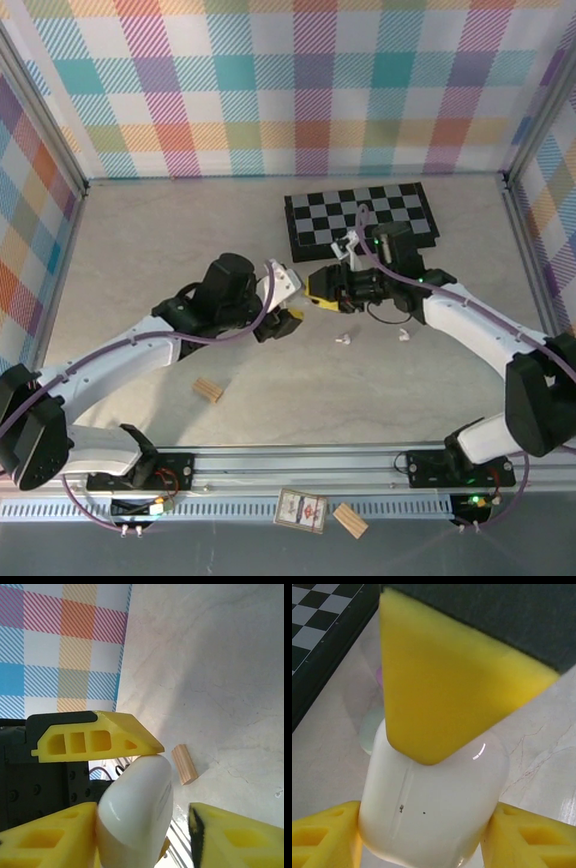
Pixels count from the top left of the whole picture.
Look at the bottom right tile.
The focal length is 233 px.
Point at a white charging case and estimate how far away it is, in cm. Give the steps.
Pixel: (432, 815)
Edges: (365, 782), (494, 809)
Size in the image = √((494 - 365)² + (809 - 782)²) = 132 px
True size ≈ 4.3 cm
Distance = focal length · true size / size in the image = 233 · 4.3 / 132 = 7.6 cm
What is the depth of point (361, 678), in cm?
34.5
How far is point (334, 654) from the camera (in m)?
0.349
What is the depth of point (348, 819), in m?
0.073
